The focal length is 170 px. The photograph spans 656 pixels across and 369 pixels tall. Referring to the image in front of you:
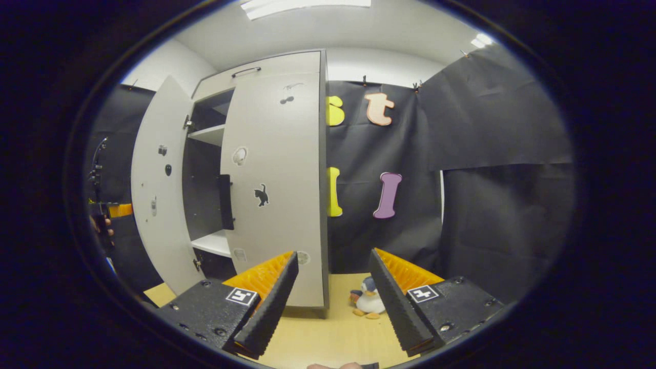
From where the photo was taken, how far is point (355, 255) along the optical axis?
0.890 meters

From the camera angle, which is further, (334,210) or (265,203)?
(334,210)

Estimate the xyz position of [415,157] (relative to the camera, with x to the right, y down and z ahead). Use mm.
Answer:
(493, -197, 818)

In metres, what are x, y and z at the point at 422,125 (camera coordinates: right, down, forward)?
(0.560, -0.418, 0.791)

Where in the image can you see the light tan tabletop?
[338, 335]

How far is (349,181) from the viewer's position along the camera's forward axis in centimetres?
85.4

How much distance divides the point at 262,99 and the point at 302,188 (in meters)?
0.298

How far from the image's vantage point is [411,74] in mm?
841

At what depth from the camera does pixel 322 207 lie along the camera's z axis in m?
0.358

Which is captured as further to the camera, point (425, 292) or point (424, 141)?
point (424, 141)

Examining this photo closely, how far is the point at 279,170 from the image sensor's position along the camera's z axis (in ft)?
1.166

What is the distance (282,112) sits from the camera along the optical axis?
0.351 m

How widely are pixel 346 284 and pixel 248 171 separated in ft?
2.486

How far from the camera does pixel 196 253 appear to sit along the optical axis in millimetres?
403

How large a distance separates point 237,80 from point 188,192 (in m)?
0.463

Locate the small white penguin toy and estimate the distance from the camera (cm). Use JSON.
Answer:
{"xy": [368, 302], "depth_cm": 46.1}

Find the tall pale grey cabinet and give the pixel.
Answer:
[302, 59]

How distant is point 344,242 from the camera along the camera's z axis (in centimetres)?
88.3

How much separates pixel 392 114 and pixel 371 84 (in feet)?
0.949

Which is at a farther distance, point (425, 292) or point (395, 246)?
point (395, 246)
